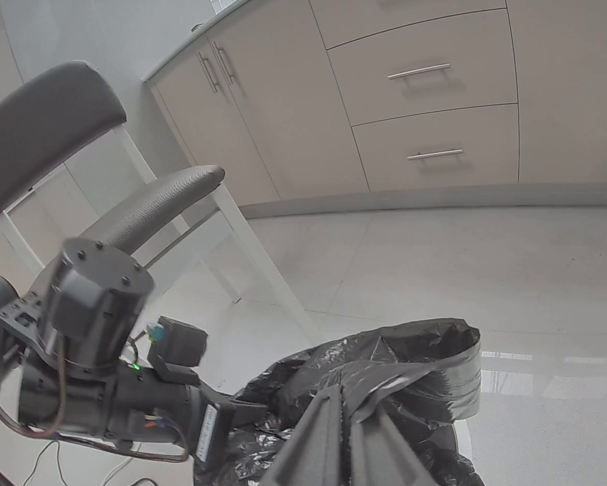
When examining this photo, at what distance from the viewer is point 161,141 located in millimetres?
1065

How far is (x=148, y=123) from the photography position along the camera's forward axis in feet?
3.31

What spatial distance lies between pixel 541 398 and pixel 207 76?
1.23m

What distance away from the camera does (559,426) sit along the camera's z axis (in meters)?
0.25

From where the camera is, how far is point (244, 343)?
699 mm

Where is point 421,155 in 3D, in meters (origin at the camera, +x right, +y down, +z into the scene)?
(0.323, -0.244, 0.672)

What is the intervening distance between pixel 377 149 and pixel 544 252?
0.54 meters

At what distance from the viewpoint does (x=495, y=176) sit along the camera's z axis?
605 millimetres

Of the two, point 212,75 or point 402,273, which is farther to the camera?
point 212,75

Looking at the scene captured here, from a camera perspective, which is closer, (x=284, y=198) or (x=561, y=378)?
(x=561, y=378)

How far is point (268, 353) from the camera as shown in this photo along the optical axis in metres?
0.64

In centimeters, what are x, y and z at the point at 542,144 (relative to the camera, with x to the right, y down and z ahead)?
(58.6, -25.4, 48.4)

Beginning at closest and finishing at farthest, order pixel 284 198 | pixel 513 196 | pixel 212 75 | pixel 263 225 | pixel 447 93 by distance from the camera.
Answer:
pixel 447 93
pixel 513 196
pixel 212 75
pixel 284 198
pixel 263 225

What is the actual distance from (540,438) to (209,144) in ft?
4.25

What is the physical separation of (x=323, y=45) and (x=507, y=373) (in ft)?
2.80

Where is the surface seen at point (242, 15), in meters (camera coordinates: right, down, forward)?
(-0.196, -0.656, 0.633)

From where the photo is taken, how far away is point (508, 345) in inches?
15.68

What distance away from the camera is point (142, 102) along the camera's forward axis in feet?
3.17

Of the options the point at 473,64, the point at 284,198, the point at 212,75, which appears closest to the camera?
the point at 473,64

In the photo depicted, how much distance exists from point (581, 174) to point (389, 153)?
545 millimetres

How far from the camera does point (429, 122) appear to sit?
613 millimetres

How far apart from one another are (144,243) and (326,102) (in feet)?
2.06

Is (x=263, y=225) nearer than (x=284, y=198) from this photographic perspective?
No
